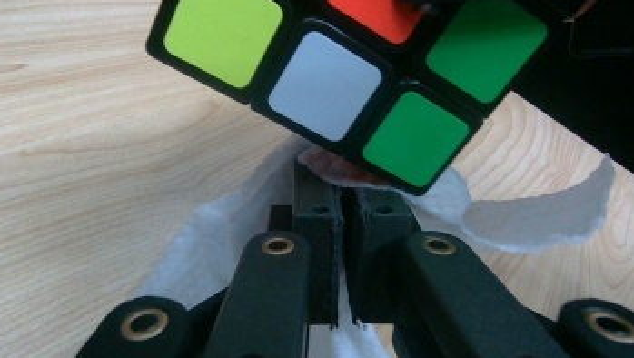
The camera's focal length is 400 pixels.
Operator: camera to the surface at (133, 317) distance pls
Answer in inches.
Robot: Maybe 2.6 inches.
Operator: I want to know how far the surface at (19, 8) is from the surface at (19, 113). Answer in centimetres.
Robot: About 9.3 centimetres apart.
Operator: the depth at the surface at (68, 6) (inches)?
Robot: It's 9.2 inches away.
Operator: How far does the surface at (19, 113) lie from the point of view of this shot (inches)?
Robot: It's 6.5 inches away.
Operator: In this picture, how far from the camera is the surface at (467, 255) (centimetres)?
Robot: I'd say 8.3 centimetres.
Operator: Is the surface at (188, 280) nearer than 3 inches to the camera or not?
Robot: No
